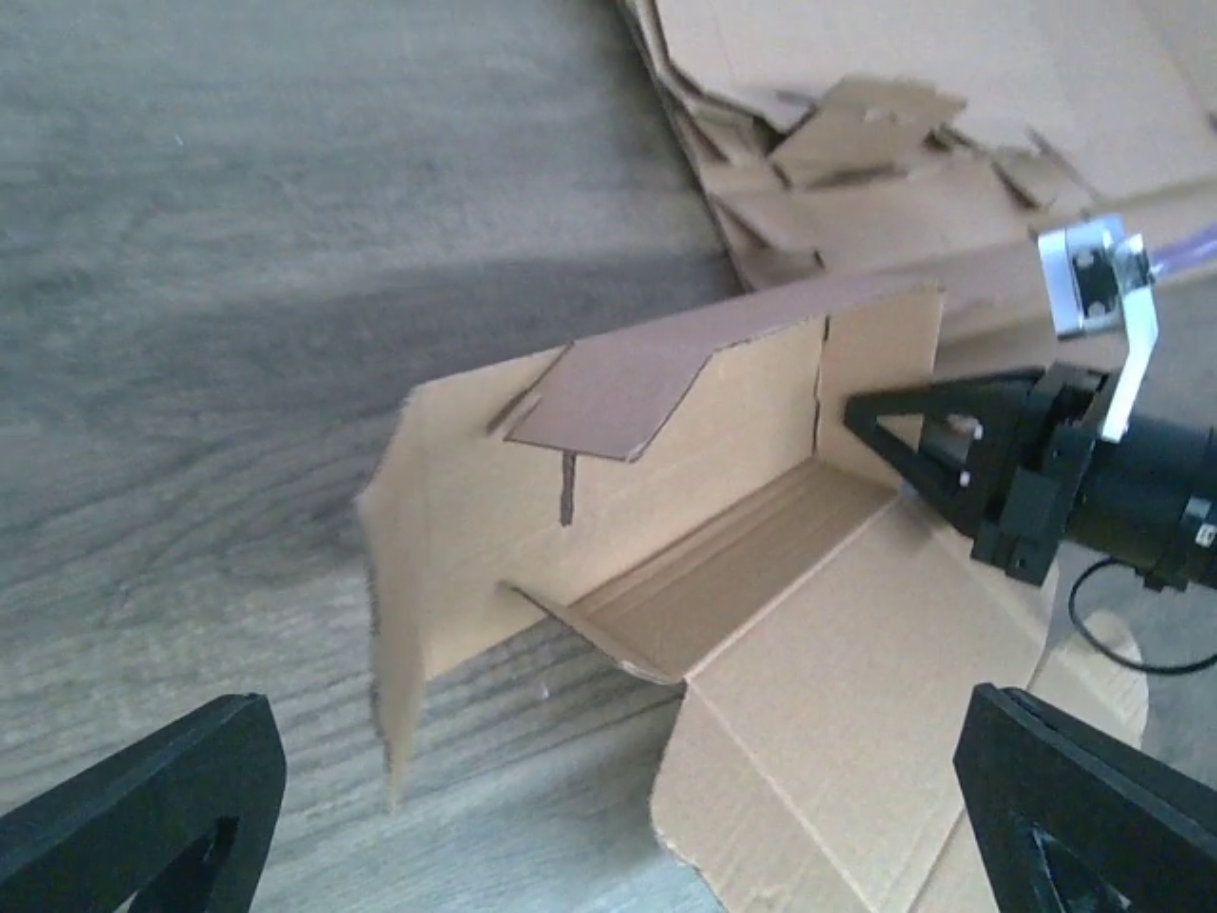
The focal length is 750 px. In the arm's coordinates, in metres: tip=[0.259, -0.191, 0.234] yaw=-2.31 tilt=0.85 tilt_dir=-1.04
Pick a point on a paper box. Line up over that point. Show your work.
Paper box: pixel (656, 485)
Spot straight below the gripper: (441, 744)
Gap right in the picture ≈ 0.069 m
Gap up in the picture ≈ 0.094 m
Picture right, in the arm's axes = (cos(yaw), sin(yaw)) = (cos(-2.31), sin(-2.31)) = (-0.674, -0.739)
Picture up, in the arm's axes = (-sin(yaw), cos(yaw)) = (0.739, -0.674)
Move = gap right · picture right + gap up · picture up = 0.069 · (-0.674, -0.739) + 0.094 · (0.739, -0.674) = (0.023, -0.114) m
Goal = tip + move = (0.259, -0.191) + (0.023, -0.114) = (0.282, -0.305) m
Distance to move = √(0.023² + (-0.114)²) = 0.116 m
Lined up already (within 0.02 m)? 0.116 ≥ 0.02, so no
